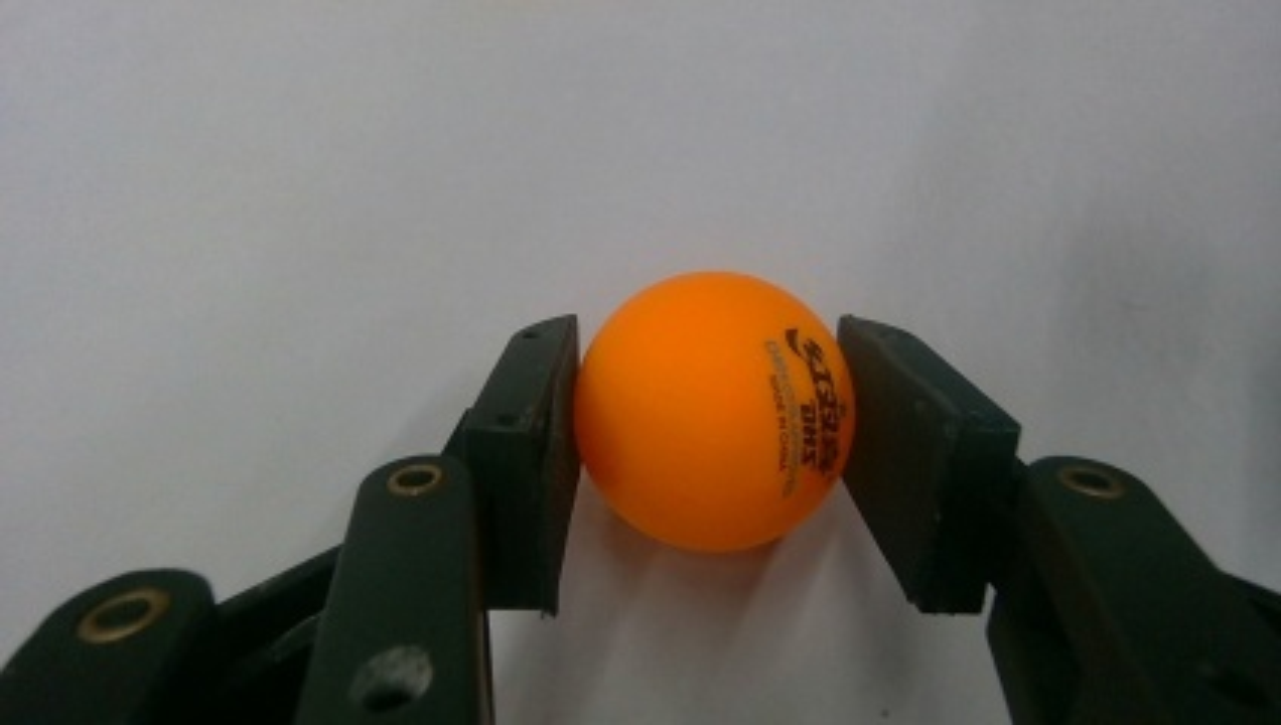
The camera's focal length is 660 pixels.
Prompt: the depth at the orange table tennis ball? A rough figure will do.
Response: Around 72 mm

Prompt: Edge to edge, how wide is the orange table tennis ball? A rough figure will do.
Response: Around 33 mm

